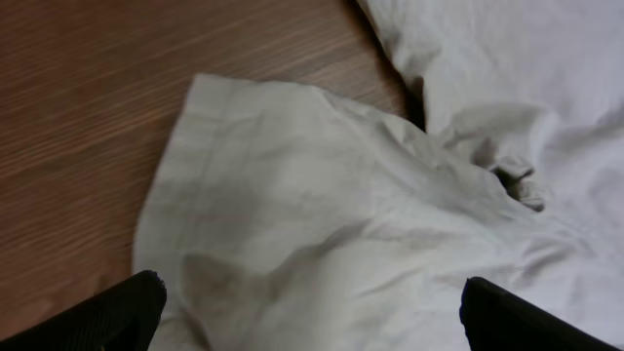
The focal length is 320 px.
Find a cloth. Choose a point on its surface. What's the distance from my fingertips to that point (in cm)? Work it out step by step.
Where the fingertips would meet: at (309, 288), depth ≈ 9.5 cm
Cloth: at (324, 223), depth ≈ 24.4 cm
Forward = object depth - fingertip depth = 24.4 - 9.5 = 14.9 cm
Right of the fingertips ≈ 0.9 cm
Down from the fingertips ≈ 0.2 cm
Distance = sqrt(forward^2 + right^2 + down^2) = sqrt(14.9^2 + 0.9^2 + 0.2^2) = 14.9 cm
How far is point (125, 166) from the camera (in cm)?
23.0
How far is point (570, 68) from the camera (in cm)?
26.8
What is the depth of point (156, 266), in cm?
23.4
